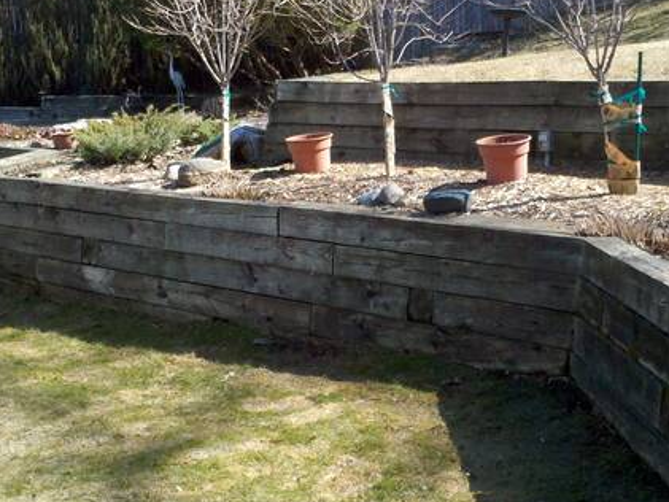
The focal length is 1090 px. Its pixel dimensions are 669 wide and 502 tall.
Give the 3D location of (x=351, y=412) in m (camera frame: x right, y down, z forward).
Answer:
(0.08, 0.74, 5.02)

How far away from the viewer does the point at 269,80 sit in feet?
41.8

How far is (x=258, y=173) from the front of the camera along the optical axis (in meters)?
7.68

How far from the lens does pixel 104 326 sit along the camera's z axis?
6842mm

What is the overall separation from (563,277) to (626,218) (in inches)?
24.7

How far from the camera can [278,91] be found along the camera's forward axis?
8205 mm

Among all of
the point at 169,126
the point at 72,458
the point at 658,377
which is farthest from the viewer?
the point at 169,126

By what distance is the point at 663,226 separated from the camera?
16.6 feet

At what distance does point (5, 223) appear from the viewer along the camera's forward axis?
782 cm

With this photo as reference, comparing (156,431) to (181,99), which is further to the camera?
(181,99)

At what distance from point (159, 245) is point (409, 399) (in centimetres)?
232

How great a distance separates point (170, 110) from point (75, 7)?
13.3 ft

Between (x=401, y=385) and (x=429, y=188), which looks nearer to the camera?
(x=401, y=385)

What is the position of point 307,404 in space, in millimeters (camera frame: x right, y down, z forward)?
(-128, 729, 5184)

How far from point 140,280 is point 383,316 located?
1.90 m

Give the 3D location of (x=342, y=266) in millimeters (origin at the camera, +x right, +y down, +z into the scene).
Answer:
(44, 81, 5843)

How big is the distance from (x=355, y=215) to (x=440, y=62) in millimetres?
10350

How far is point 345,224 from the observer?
5810 millimetres

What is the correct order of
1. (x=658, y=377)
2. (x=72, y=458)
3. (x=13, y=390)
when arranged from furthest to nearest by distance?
(x=13, y=390)
(x=72, y=458)
(x=658, y=377)

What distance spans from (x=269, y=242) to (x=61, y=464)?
76.0 inches

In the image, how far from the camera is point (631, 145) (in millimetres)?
6423

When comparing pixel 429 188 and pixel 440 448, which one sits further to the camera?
pixel 429 188

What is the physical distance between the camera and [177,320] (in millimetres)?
6704
